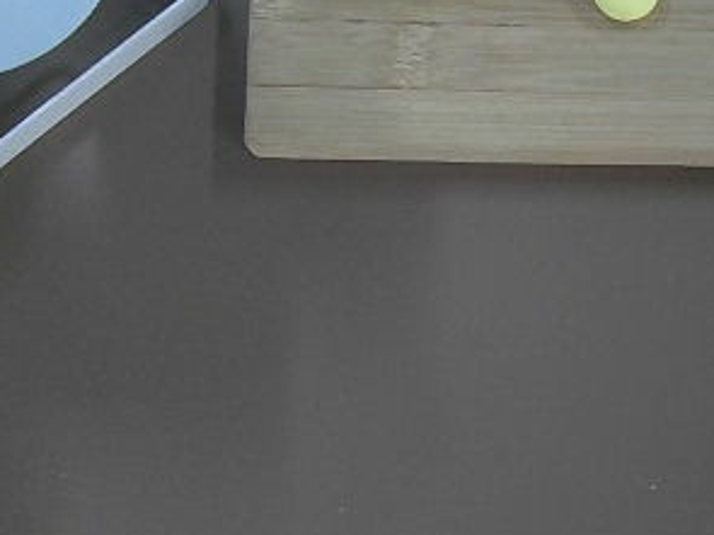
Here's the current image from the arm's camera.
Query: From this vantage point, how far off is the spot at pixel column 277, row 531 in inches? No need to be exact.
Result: ~14in
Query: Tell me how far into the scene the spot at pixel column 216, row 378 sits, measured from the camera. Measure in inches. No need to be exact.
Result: ~15in
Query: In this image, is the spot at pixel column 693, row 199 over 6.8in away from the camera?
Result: yes
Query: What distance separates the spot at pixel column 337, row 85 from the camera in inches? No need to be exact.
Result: ~14in
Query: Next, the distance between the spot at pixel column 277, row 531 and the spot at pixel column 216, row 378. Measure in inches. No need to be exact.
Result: ~2in
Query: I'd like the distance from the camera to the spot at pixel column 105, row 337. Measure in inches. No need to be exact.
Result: ~15in
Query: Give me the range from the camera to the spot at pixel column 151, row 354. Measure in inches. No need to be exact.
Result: ~15in
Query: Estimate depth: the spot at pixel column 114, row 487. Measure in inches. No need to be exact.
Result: ~15in
